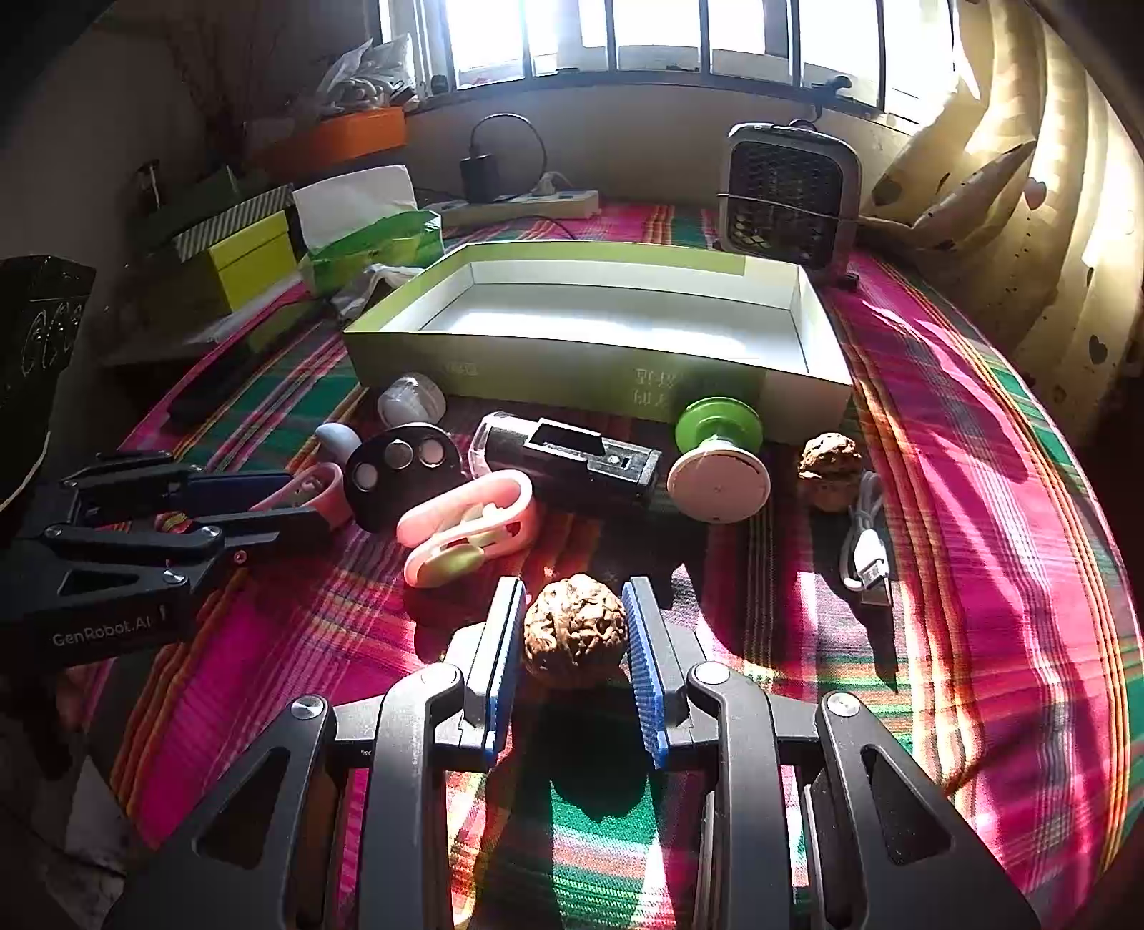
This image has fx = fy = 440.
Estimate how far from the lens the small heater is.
0.260 meters
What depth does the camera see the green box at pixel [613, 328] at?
0.244 meters
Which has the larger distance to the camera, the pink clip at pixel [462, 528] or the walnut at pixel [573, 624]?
The pink clip
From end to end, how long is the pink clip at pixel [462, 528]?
0.042 meters
